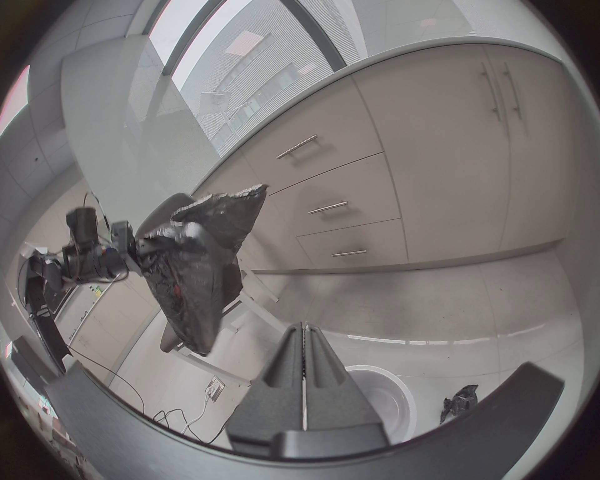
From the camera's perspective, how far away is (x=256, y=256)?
103.0 centimetres

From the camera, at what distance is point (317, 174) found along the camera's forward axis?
19.99 inches

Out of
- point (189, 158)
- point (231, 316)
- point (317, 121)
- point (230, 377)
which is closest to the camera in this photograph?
point (317, 121)

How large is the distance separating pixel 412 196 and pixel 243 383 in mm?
972

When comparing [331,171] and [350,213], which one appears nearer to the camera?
[331,171]

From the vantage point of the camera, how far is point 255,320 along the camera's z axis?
916 mm

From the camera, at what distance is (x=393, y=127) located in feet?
1.066

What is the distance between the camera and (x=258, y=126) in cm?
44.7

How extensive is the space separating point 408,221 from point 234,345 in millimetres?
1069

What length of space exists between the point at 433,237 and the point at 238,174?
2.601ft

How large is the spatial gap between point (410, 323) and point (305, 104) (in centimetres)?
80.3

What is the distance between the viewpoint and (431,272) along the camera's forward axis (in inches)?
23.32

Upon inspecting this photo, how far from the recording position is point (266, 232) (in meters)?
0.821

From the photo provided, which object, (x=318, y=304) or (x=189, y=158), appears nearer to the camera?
(x=318, y=304)

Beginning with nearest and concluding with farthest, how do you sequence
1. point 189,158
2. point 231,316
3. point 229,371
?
point 231,316 < point 229,371 < point 189,158

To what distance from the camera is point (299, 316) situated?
79.3 cm

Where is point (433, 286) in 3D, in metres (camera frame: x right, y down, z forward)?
(0.561, 0.191, 0.540)

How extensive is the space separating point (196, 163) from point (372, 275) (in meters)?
1.500

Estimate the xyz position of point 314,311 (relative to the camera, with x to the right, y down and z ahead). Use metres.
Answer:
(0.077, 0.360, 0.776)

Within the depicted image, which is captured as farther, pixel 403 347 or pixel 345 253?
pixel 345 253

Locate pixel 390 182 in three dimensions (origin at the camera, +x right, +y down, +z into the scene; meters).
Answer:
(0.268, -0.168, 0.425)

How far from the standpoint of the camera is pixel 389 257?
1.980 ft

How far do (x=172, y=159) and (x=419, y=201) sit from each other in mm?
1520
